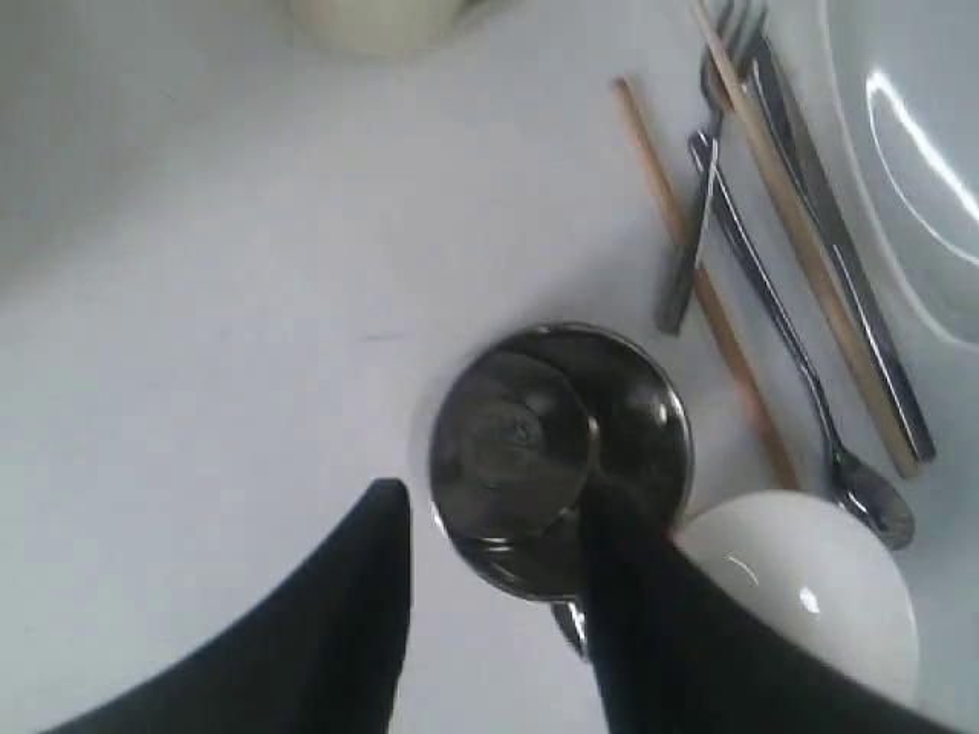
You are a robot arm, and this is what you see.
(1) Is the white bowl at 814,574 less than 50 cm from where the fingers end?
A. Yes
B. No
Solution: A.
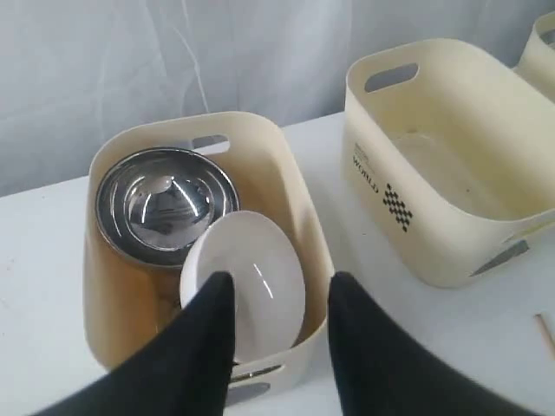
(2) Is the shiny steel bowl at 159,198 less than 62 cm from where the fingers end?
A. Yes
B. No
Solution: A.
